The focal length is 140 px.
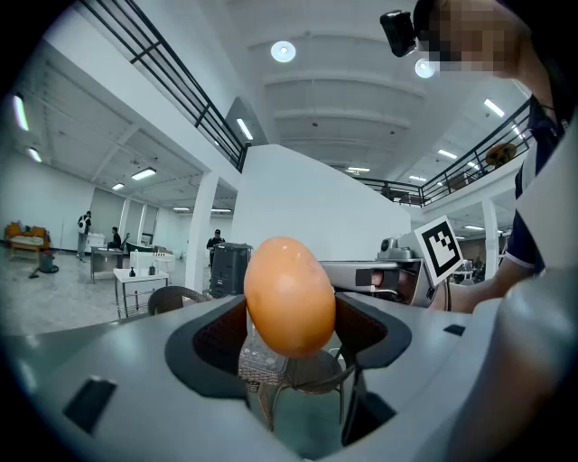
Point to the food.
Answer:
(290, 295)

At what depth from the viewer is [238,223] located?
115.74 inches

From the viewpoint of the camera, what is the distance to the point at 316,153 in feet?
20.859

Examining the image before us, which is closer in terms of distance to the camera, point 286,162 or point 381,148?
point 286,162

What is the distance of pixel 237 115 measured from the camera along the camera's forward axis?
3860mm

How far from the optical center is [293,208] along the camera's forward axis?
2798 millimetres

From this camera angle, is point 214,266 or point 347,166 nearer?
point 214,266

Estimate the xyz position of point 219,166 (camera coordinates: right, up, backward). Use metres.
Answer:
(-1.350, 1.234, -2.337)

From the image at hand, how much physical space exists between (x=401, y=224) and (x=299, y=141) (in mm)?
5391

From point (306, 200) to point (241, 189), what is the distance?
156.3 cm

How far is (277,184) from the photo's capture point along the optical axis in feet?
9.597

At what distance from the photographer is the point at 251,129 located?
4557 millimetres

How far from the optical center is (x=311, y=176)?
9.285 feet

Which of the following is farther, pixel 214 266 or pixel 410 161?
pixel 410 161

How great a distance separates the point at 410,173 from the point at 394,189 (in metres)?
2.742

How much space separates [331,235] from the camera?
2.618 m

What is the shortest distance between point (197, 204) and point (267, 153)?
6.684 ft

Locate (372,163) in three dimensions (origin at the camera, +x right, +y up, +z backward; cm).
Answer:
(448.5, 360.0, -631.4)
